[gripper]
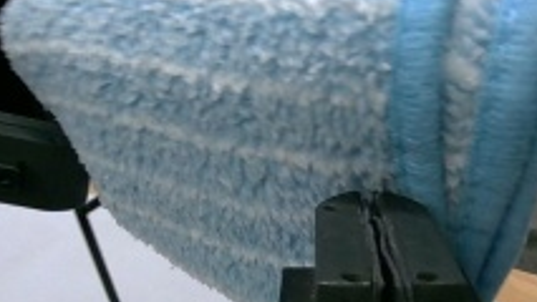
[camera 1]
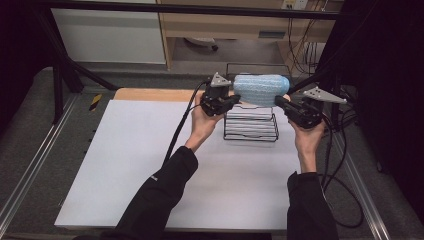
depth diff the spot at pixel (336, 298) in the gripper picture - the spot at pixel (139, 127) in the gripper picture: -6.8 cm
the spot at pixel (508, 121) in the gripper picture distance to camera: 9.8 cm
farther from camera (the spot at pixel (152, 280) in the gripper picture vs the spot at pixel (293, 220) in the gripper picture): the spot at pixel (152, 280) in the gripper picture
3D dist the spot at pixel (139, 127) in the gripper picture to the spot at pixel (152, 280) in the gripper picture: 36.1 cm
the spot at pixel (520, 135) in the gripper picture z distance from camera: 9.9 cm
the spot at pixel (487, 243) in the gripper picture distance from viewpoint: 10.3 cm
